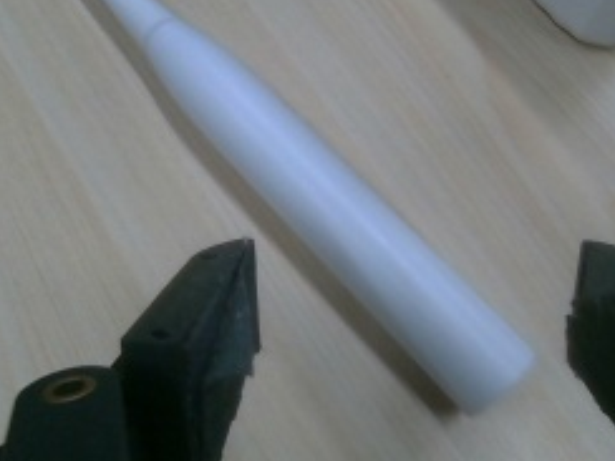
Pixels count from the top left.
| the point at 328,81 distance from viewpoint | 19.5 cm |
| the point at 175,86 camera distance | 17.8 cm |
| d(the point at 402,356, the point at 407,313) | 2.2 cm |
